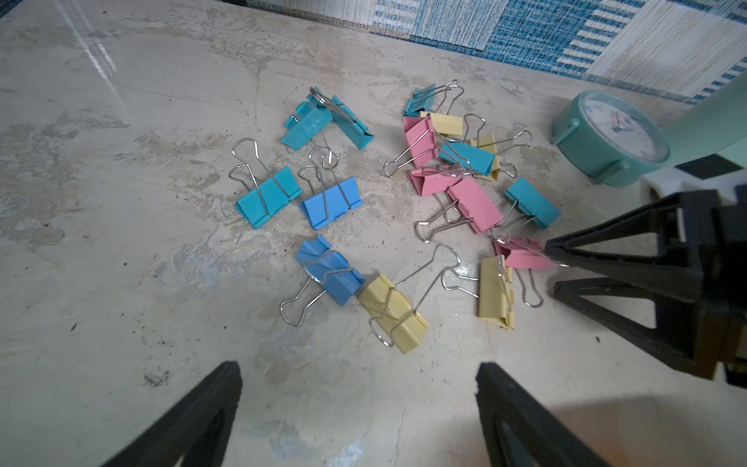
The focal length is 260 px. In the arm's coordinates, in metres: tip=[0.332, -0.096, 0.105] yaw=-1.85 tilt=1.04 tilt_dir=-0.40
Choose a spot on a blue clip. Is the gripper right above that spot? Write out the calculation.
Blue clip: at (329, 269)
Spot straight below the gripper: (333, 386)
Gap right in the picture ≈ -0.010 m
Gap up in the picture ≈ 0.067 m
Picture right, in the arm's axes = (cos(yaw), sin(yaw)) = (cos(-1.85), sin(-1.85)) = (-0.276, -0.961)
Picture up, in the arm's axes = (-sin(yaw), cos(yaw)) = (0.961, -0.276)
Move = gap right × picture right + gap up × picture up = -0.010 × (-0.276, -0.961) + 0.067 × (0.961, -0.276) = (0.067, -0.009) m
Target = tip + move = (0.332, -0.096) + (0.067, -0.009) = (0.399, -0.105) m
Distance to move = √(0.067² + (-0.009)²) = 0.068 m
Lined up (within 0.02 m)? 0.068 ≥ 0.02, so no
